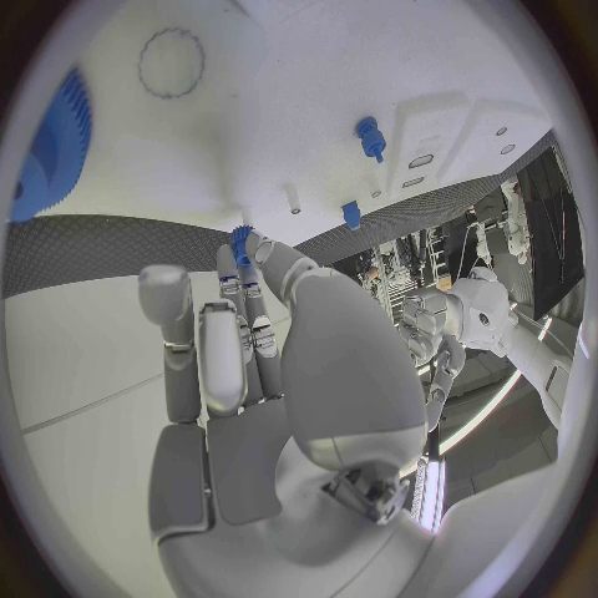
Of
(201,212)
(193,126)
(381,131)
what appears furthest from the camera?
(201,212)

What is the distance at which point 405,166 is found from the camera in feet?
0.375

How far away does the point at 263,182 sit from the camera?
11.0 centimetres

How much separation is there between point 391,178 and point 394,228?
0.293 metres

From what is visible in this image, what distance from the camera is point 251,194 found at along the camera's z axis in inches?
4.66

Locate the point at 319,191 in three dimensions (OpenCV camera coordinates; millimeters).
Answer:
(25, -80, 144)

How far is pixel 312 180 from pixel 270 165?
4.2 centimetres

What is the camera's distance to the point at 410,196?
0.188 meters

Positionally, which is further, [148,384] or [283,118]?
[148,384]

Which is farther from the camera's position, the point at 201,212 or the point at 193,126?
the point at 201,212

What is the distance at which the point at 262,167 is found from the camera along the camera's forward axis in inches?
3.72

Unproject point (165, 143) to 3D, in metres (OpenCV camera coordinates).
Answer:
(-0.059, -0.058, 0.051)

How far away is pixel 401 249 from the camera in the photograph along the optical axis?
631mm

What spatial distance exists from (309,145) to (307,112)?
0.075ft

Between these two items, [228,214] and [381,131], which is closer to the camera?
[381,131]

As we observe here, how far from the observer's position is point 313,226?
8.80 inches

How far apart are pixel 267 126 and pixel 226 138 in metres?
0.021

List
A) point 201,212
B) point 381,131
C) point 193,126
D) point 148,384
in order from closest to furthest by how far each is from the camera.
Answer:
point 193,126
point 381,131
point 201,212
point 148,384

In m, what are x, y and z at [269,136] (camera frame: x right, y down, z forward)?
(-0.012, -0.070, 0.073)

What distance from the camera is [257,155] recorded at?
0.084 m

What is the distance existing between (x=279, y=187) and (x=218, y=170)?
5.2cm

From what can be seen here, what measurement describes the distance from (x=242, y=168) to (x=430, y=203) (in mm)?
343

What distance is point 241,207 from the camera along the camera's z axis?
13.1 cm
